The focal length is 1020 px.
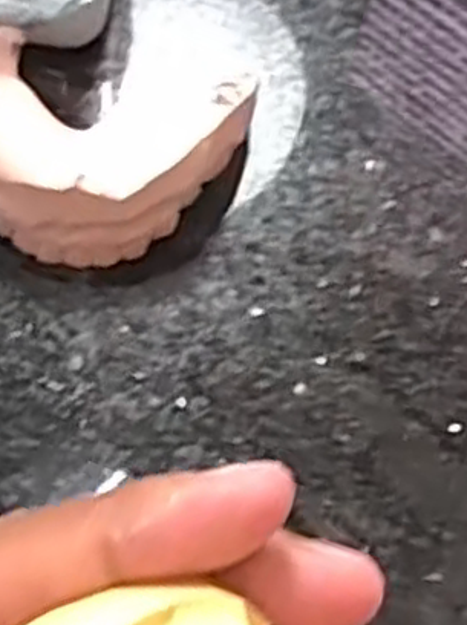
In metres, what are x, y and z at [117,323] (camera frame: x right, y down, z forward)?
(-0.023, 0.002, 0.201)

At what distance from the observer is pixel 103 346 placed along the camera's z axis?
19.9 centimetres

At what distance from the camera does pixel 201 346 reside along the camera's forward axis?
20.0 cm

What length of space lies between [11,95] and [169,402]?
2.62 inches

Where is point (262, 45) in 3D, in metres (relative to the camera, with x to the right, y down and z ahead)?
(0.006, -0.059, 0.223)

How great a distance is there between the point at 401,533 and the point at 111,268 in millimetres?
75

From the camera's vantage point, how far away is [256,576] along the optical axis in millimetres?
140

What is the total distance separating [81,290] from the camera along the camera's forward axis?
20.3cm

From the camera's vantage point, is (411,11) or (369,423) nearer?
(369,423)

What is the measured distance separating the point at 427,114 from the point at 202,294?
0.07m

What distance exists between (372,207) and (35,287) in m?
0.07

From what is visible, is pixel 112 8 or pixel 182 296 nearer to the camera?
pixel 182 296

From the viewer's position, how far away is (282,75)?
22.1 cm

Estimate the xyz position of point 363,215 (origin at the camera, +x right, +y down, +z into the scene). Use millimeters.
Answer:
(27, -20, 212)

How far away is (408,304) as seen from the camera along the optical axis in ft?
0.68

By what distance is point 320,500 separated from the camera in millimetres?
191

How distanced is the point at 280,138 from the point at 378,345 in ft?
0.16

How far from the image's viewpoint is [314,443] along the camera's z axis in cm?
19.5

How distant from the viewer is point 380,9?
231 mm

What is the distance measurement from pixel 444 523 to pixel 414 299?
0.04m
